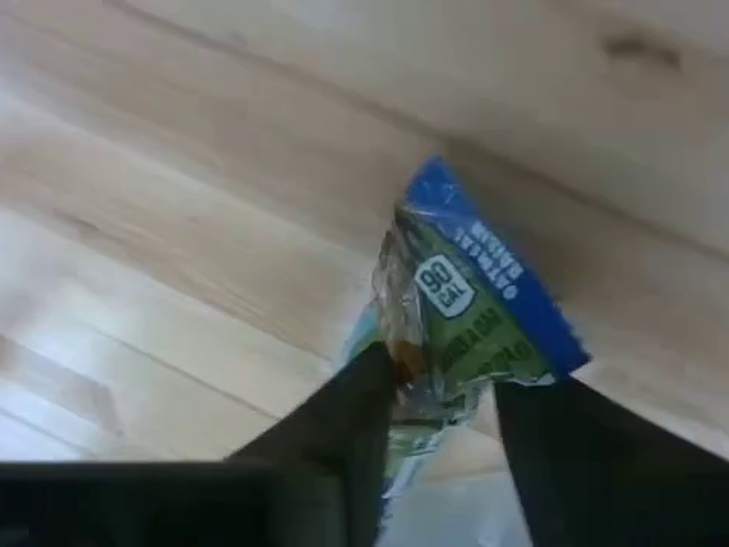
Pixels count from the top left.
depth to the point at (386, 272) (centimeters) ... 9.4
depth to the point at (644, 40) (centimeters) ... 6.8
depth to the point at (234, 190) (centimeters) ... 11.8
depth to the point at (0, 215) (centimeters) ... 16.4
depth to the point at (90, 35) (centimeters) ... 10.6
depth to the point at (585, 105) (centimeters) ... 7.7
